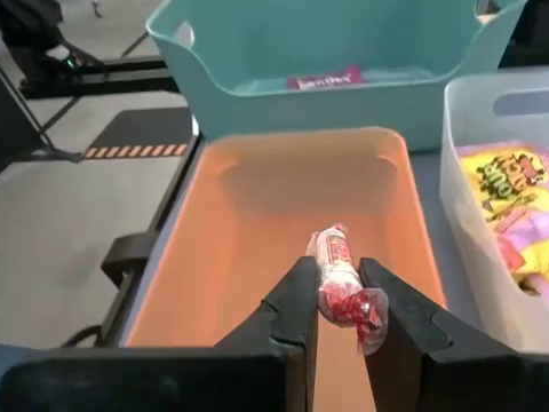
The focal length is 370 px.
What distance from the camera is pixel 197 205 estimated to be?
219 mm

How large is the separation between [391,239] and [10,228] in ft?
6.053

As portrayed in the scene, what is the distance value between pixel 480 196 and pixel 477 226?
0.071 m

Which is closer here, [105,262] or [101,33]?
[105,262]

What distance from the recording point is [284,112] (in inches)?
10.91

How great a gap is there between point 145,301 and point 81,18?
14.944ft

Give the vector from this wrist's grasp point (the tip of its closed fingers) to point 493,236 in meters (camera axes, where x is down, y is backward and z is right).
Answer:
(-0.004, -0.063, 0.086)

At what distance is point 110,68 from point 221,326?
0.431 m

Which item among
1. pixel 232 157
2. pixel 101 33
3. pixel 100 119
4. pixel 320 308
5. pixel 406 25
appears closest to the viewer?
pixel 320 308

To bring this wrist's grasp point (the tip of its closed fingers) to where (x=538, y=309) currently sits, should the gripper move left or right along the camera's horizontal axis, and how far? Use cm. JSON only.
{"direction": "right", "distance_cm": 7.8}

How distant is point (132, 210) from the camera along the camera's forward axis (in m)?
1.618

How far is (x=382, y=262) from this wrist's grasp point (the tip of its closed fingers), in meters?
0.132

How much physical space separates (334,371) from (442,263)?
98 mm

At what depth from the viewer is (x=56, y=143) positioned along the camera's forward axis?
7.009 ft

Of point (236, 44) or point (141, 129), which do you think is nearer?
point (236, 44)

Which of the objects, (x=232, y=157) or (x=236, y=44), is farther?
(x=236, y=44)

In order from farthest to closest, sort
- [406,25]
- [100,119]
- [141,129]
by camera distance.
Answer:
[100,119] → [141,129] → [406,25]

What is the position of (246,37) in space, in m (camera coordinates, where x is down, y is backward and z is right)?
(-0.181, -0.402, -0.029)

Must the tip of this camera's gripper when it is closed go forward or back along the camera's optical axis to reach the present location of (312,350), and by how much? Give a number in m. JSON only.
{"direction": "back", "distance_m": 0.042}

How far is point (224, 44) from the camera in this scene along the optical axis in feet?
1.289

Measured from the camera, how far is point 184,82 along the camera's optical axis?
284 mm

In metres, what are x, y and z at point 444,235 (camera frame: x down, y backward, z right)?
(0.020, -0.245, 0.117)

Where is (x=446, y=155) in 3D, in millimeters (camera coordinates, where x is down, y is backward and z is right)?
(-34, -236, 114)

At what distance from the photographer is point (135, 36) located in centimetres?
326.7

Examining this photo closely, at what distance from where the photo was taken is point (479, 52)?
0.236m

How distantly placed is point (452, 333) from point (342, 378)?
14.4 centimetres

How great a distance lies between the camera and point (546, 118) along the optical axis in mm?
242
